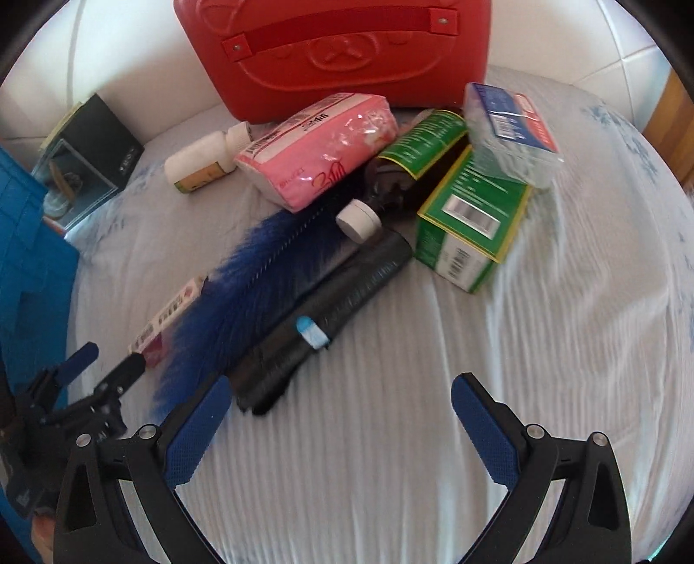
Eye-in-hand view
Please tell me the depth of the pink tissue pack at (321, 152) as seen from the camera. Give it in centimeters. 17.1 centimeters
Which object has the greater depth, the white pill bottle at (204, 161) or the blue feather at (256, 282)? the white pill bottle
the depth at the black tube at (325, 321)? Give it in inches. 6.1 inches
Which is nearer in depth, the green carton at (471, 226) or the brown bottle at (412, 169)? the green carton
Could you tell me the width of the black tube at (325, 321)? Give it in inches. 1.1 inches
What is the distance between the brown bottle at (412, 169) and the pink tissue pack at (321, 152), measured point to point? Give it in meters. 0.065 meters
